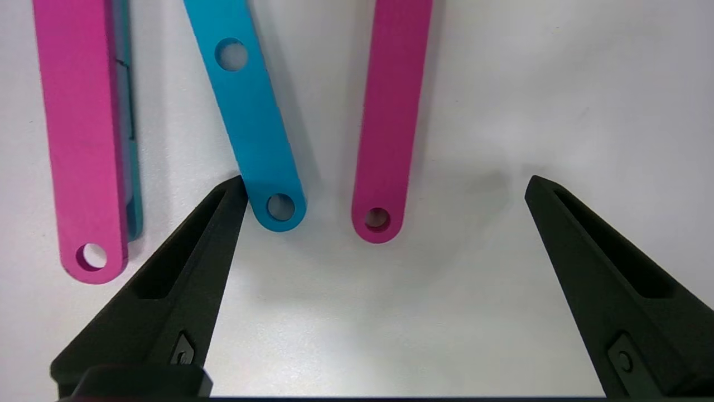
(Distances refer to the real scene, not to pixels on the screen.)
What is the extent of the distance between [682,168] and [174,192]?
0.184 metres

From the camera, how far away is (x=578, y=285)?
0.095 metres

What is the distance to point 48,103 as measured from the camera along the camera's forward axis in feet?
0.351

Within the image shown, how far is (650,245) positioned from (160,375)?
0.541 feet

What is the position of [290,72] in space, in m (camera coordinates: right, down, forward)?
(-0.023, -0.044, 0.120)

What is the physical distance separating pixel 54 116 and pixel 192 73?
41 mm

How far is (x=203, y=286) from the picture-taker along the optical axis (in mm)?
90

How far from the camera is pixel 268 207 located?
0.420 feet

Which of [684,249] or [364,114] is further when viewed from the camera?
[684,249]

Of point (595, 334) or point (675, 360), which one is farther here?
point (595, 334)

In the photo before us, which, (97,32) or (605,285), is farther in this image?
(97,32)

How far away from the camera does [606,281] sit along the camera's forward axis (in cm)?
8.3

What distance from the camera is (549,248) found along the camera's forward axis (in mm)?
110

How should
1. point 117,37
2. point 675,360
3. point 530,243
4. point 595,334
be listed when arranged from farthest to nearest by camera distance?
point 530,243
point 117,37
point 595,334
point 675,360

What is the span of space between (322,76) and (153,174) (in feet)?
0.218

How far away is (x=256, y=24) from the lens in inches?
4.60

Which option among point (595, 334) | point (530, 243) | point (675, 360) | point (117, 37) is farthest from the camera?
point (530, 243)

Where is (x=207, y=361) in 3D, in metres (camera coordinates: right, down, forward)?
(-0.058, 0.059, 0.137)

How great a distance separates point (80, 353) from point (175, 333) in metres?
0.016

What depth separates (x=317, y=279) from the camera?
5.23 inches

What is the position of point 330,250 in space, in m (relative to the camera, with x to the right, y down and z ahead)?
(-0.011, 0.016, 0.131)

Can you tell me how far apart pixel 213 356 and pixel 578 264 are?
127mm

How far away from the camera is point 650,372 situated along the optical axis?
0.071 metres
